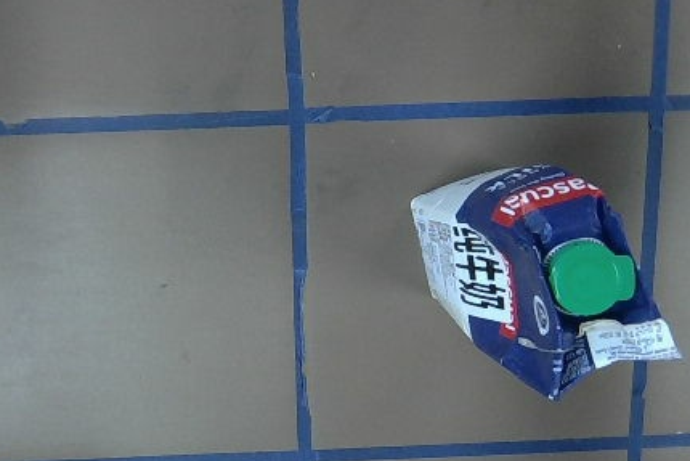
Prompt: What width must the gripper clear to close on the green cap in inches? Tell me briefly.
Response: The width of the green cap is 1.4 inches.

